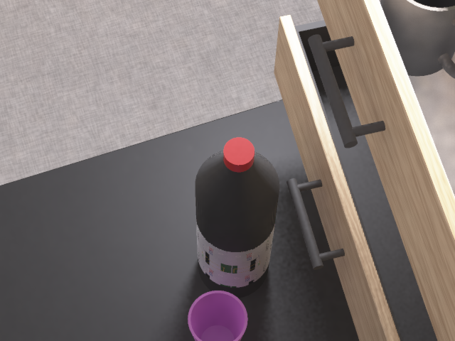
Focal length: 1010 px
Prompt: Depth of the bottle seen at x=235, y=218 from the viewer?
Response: 40.2 in

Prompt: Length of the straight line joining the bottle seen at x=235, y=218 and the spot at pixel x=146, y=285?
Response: 10.3 in

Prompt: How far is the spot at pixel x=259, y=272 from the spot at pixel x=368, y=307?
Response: 9.0 in

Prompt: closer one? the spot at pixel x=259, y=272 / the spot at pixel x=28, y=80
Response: the spot at pixel x=259, y=272

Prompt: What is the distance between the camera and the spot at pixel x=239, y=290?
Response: 47.7 in

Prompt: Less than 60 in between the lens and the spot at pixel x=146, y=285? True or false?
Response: true

